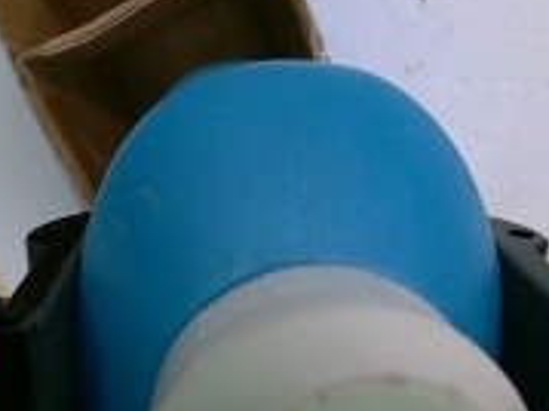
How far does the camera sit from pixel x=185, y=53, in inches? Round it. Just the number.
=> 15
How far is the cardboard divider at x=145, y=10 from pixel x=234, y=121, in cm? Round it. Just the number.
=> 16
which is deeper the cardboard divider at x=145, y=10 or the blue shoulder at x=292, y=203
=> cardboard divider
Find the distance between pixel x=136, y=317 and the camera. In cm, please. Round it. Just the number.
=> 8
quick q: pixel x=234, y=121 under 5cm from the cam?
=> no
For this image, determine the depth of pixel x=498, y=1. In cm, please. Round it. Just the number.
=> 39
